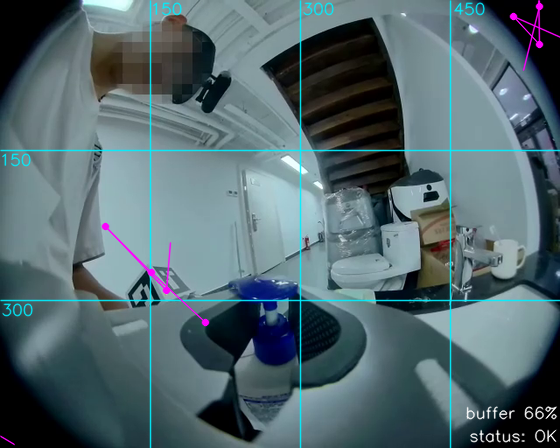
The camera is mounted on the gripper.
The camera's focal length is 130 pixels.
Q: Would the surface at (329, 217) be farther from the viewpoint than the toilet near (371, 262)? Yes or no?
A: yes
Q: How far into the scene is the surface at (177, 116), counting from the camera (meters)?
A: 1.1 m
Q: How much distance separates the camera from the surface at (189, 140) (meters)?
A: 1.5 m
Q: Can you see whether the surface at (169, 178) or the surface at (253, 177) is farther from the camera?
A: the surface at (253, 177)
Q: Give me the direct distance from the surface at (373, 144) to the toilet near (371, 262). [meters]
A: 1.6 m
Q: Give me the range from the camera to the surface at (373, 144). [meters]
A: 1.4 m
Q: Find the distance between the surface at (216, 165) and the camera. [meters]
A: 1.9 m
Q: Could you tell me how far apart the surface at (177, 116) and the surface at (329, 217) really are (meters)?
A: 2.2 m
